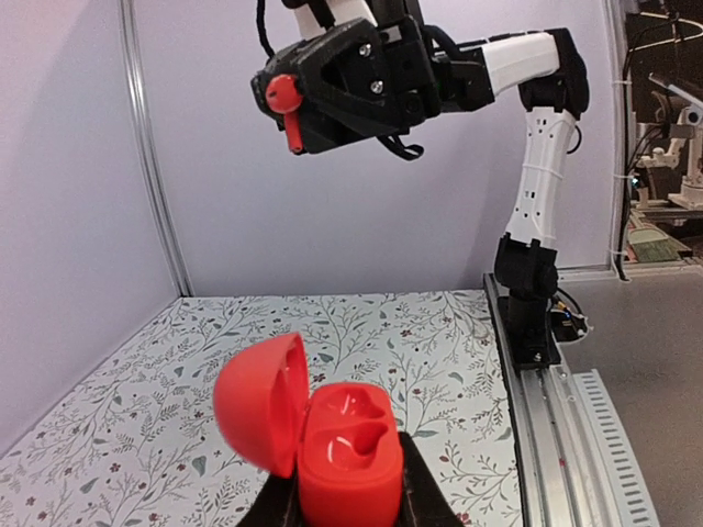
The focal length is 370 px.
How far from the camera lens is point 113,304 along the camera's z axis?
68.8 cm

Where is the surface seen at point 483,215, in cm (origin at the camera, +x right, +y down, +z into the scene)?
(26.2, -8.3, 69.0)

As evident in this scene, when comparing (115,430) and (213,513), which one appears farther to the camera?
(115,430)

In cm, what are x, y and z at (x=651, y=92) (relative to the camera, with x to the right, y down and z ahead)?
(57.8, -31.6, 50.2)

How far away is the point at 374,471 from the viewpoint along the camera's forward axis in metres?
0.060

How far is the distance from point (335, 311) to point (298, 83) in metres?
0.583

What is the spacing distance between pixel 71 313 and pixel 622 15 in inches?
46.46

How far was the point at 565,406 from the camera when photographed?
37.2cm

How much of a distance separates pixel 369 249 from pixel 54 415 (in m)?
0.682

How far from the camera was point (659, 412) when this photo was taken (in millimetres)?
314

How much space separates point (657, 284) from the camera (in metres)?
0.563

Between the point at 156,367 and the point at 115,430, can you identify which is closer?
the point at 115,430

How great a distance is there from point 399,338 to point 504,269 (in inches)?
7.86

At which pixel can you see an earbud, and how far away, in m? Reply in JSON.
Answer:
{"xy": [283, 97], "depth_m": 0.137}

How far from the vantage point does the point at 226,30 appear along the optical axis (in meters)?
0.655

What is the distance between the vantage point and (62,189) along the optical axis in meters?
0.564

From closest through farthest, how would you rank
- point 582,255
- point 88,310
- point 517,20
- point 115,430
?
1. point 115,430
2. point 517,20
3. point 88,310
4. point 582,255

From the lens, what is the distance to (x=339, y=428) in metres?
0.073
